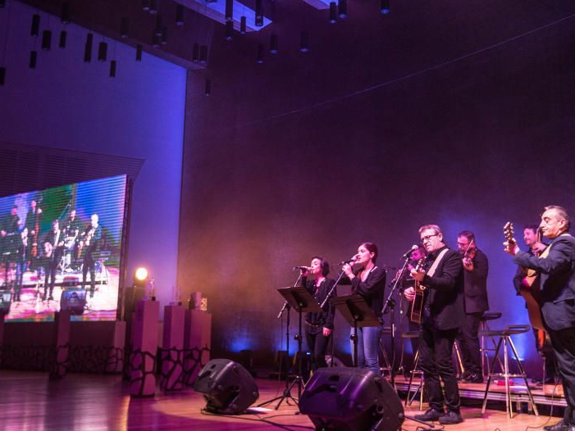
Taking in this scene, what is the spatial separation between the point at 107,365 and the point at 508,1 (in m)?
8.40

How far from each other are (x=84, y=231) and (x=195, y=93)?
3842mm

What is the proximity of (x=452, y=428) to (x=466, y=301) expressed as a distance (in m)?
2.51

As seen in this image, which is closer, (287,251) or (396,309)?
(396,309)

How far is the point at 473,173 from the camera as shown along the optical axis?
749 cm

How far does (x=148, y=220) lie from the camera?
11.8 metres

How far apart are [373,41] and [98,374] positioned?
7.19m

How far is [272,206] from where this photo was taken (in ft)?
33.2

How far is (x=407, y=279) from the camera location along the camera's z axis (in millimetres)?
5935

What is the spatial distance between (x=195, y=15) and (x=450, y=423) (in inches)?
372

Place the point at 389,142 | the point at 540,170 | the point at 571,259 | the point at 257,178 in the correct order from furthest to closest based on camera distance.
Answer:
the point at 257,178
the point at 389,142
the point at 540,170
the point at 571,259

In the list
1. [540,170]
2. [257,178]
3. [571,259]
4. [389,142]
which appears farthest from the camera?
[257,178]

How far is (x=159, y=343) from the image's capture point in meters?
9.40

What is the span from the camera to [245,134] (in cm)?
1084

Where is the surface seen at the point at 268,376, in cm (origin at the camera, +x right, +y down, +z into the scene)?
(-29, 250, 913)

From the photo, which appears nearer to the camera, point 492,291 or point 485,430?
point 485,430

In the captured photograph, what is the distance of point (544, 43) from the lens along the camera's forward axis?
22.9 feet

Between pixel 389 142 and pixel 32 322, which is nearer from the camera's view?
pixel 389 142

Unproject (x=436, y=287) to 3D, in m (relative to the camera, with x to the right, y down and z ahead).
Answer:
(1.16, 0.56, 4.50)

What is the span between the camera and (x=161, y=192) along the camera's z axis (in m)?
12.1

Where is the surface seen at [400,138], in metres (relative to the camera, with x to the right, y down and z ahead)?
(1.64, -1.12, 8.40)

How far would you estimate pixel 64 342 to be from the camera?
941 cm

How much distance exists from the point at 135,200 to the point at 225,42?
11.7ft
